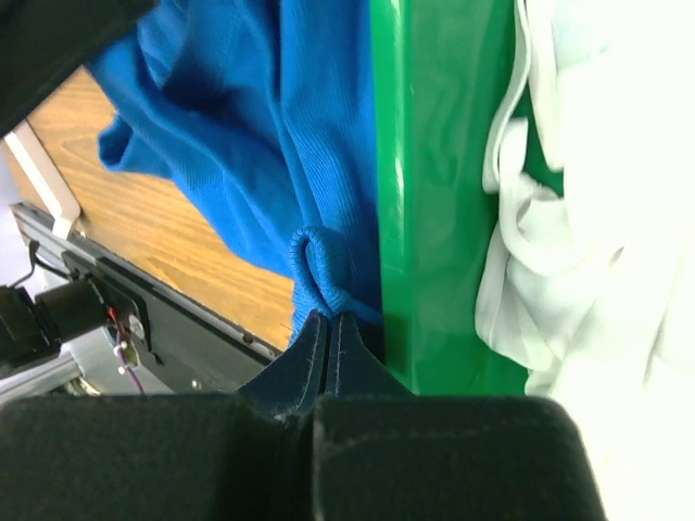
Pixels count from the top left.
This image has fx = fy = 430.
Would the point at [319, 119] be farther from the viewpoint than the point at [213, 236]? Return a boolean.
=> false
Out of the point at [139, 380] and the point at [578, 271], which one is the farther away?
=> the point at [139, 380]
Could you figure out which of the point at [437, 155] and the point at [327, 214] is farther away?
=> the point at [327, 214]
Need depth of the point at [442, 224] from the camera. Give it in mm.
=> 127 millimeters
